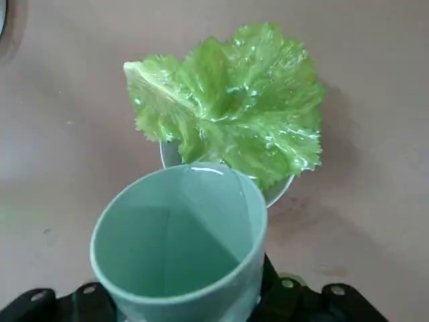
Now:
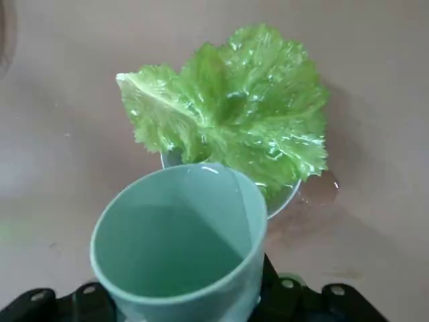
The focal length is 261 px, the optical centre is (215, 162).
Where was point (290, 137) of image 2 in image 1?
[287, 131]
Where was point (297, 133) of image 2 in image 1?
[294, 128]
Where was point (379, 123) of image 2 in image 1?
[373, 125]
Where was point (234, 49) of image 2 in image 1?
[238, 45]
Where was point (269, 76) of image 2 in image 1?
[269, 72]
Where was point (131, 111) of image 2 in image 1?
[134, 99]
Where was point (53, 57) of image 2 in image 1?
[59, 45]
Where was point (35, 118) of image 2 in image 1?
[37, 104]
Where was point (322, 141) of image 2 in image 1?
[318, 136]
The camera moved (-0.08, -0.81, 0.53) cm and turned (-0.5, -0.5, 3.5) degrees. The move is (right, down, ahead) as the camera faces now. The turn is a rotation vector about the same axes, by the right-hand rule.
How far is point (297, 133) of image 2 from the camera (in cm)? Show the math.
Match in image 1: (294, 128)
Lens distortion: small
Corrected for the turn = (294, 128) rotated by (0.5, 0.5, -3.5) degrees = (294, 121)
Parallax in y = 121 - 133 = -12 px
Pixels from centre = 121 - 162 = -41 px
Depth = (focal length · move down - pixels from centre · move ahead) / parallax = (261 · (-0.81) - (-41) · 0.53) / (-12) = (-211.41 - (-21.73)) / (-12) = -189.68 / (-12) = 15.8 cm
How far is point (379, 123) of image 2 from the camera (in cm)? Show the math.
Match in image 1: (373, 125)
Lens distortion: small
Corrected for the turn = (373, 125) rotated by (0.5, 0.5, -3.5) degrees = (374, 113)
Parallax in y = 113 - 123 = -10 px
Pixels from centre = 113 - 162 = -49 px
Depth = (focal length · move down - pixels from centre · move ahead) / parallax = (261 · (-0.81) - (-49) · 0.53) / (-10) = (-211.41 - (-25.97)) / (-10) = -185.44 / (-10) = 18.5 cm
